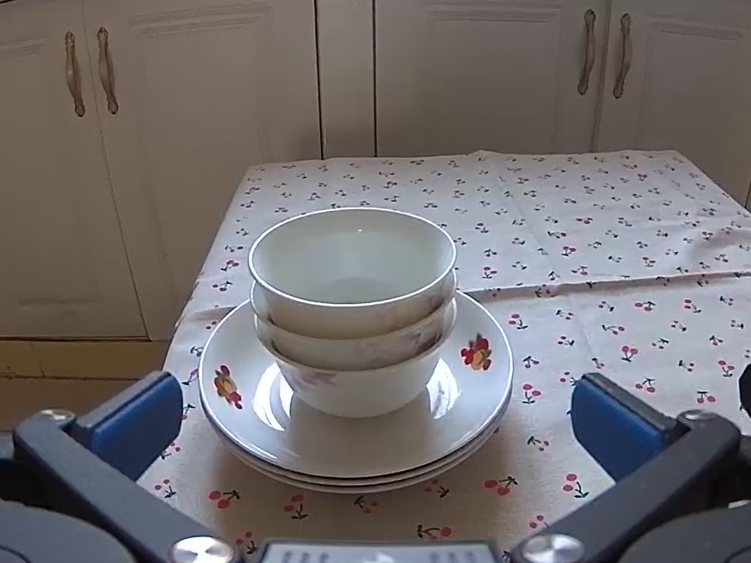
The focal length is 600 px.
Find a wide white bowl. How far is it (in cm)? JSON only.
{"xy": [377, 350], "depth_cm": 28.3}
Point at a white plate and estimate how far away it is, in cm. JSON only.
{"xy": [248, 401], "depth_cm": 33.9}
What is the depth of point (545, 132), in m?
0.978
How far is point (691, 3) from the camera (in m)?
0.867
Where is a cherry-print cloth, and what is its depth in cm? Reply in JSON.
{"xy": [623, 267], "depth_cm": 49.8}
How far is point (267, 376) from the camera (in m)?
0.367
